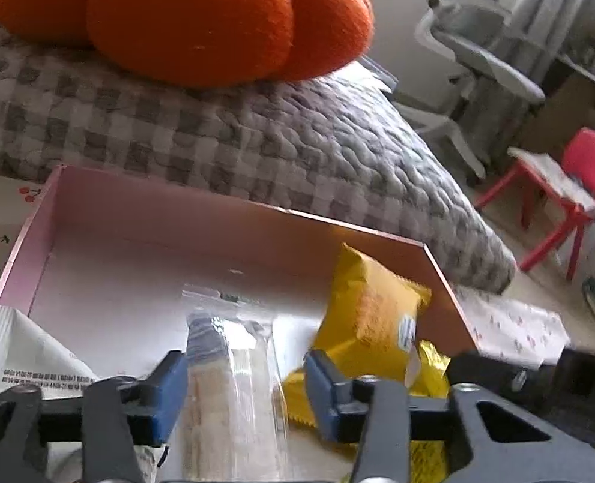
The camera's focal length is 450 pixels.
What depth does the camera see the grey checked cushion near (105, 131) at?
About 27.6 centimeters
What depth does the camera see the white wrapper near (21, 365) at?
About 12.9 centimeters
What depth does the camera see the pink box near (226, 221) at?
About 26.9 centimeters
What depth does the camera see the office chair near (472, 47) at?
About 152.0 centimeters
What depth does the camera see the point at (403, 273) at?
About 31.2 centimeters
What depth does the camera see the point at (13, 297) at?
About 16.4 centimeters
